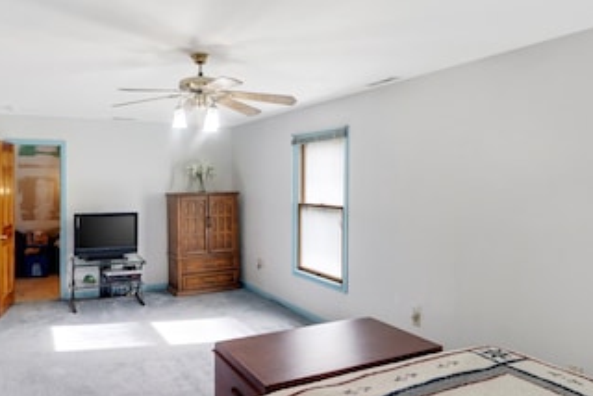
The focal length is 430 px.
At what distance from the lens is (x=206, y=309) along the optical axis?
5.11m

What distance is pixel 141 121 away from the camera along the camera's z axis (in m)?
5.54

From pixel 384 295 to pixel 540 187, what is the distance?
5.37 feet

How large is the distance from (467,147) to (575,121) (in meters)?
0.70

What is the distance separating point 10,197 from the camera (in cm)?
473

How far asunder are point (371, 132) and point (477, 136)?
1.06 metres

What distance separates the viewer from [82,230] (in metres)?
5.09

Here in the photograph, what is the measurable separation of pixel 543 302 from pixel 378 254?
4.63 ft

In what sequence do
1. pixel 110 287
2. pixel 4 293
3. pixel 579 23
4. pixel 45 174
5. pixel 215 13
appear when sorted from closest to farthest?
pixel 215 13 → pixel 579 23 → pixel 4 293 → pixel 110 287 → pixel 45 174

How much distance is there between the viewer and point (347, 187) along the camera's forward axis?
14.6ft

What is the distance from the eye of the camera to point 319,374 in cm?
214

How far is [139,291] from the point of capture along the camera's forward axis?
5516 millimetres

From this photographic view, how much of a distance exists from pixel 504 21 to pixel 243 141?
4.11 meters

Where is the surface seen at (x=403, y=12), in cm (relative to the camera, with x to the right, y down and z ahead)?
(51, -95, 224)

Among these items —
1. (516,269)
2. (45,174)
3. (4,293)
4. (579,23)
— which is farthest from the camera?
(45,174)

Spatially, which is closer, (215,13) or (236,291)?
(215,13)

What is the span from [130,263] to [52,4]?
403cm

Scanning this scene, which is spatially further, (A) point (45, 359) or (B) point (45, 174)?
(B) point (45, 174)

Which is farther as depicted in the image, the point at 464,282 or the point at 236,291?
the point at 236,291

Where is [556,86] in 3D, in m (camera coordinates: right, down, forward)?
(1.53, -0.69, 2.85)

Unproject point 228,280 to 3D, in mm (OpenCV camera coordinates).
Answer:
(-1028, 1167, 6039)

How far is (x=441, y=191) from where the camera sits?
11.7ft

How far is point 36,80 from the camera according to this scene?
3.20m
